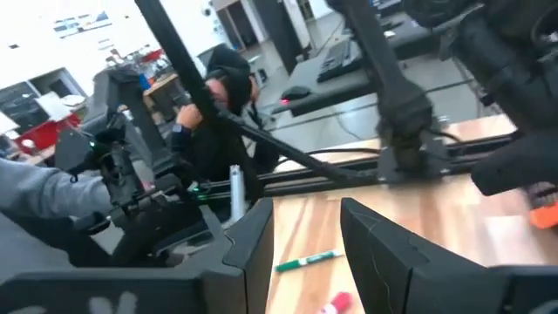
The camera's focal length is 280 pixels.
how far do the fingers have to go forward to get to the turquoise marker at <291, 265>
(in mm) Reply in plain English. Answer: Along where the gripper points, the separation between its tips and the turquoise marker at <291, 265> is 285 mm.
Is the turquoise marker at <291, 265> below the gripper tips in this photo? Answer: Yes.
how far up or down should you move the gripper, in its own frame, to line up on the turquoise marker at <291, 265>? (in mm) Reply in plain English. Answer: The gripper's vertical error to the turquoise marker at <291, 265>, expressed in its own frame, is 281 mm down.
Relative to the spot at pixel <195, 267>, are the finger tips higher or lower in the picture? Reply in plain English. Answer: The finger tips are higher in the picture.
